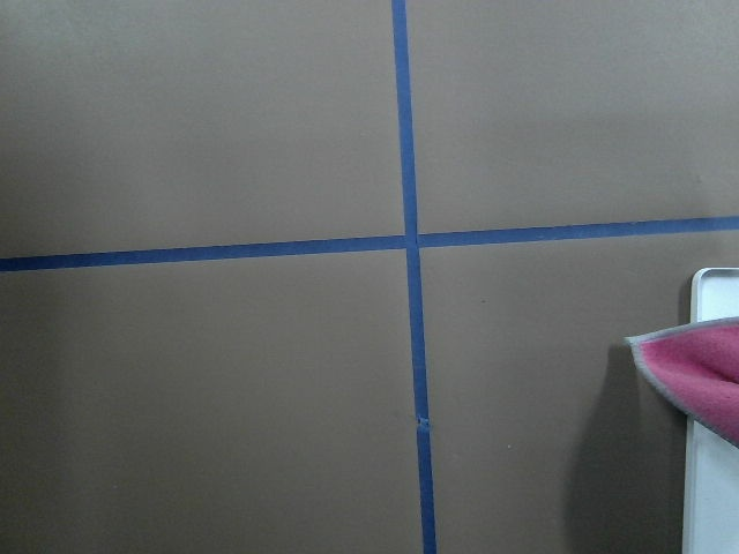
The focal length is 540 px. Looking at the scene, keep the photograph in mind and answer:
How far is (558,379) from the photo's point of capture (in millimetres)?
390

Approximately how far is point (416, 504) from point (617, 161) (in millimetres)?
289

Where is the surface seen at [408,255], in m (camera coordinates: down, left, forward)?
(-0.018, -0.028, 0.391)

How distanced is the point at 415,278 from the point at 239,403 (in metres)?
0.160

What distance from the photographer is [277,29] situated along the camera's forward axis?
38.6 centimetres

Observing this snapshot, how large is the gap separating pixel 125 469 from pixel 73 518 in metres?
0.058

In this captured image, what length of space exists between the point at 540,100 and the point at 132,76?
0.972 ft

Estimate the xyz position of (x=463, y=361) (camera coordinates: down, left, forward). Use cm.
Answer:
(6.0, -6.8, 39.3)

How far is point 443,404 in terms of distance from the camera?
39.5 centimetres

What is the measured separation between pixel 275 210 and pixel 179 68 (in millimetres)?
124

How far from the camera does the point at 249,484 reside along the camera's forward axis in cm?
40.4

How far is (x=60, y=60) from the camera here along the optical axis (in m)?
0.394

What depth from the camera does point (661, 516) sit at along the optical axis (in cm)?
39.1

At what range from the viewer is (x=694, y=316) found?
383mm

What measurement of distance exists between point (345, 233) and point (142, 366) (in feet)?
0.598

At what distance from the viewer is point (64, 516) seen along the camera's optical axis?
41.1cm

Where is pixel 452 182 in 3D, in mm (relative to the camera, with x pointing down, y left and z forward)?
(-70, -59, 387)

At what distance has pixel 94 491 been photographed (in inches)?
16.10
